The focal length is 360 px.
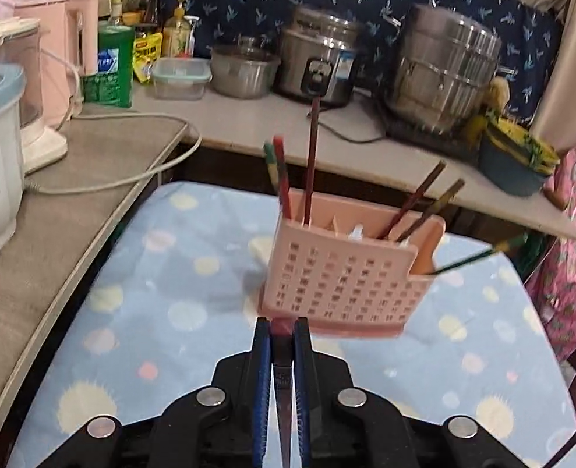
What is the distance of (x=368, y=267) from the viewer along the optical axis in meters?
0.348

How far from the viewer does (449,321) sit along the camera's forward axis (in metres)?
0.460

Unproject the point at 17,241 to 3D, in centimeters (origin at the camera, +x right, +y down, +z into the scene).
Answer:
(-31.4, 0.9, 32.9)

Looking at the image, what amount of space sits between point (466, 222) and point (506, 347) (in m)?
0.522

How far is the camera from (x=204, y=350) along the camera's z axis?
14.23 inches

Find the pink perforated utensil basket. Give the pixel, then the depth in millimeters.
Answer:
[339, 284], 364 millimeters

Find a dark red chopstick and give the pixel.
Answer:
[284,439]

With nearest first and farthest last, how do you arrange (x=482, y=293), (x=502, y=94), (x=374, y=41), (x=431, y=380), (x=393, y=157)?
1. (x=431, y=380)
2. (x=482, y=293)
3. (x=393, y=157)
4. (x=502, y=94)
5. (x=374, y=41)

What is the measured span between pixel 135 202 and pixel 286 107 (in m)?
0.507

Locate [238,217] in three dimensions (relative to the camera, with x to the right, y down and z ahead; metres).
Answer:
(-0.076, -0.026, 0.551)

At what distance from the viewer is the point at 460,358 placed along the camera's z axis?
1.343 ft

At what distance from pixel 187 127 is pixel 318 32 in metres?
0.446

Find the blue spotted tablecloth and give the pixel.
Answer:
(165, 322)

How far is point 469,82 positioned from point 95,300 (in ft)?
2.932

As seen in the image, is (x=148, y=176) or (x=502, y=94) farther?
(x=502, y=94)

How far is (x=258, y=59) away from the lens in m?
0.827

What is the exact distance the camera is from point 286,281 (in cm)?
37.1

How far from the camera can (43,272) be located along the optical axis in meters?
0.311

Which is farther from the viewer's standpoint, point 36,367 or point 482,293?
point 482,293

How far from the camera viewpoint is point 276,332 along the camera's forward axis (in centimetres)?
11.0
